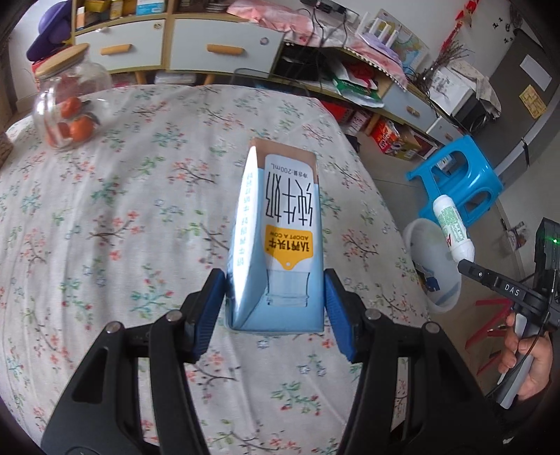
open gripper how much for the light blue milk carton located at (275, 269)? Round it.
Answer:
2 inches or so.
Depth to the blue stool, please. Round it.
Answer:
It's roughly 33 inches from the lens.
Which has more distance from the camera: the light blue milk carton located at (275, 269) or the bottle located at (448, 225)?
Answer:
The bottle is the farther one.
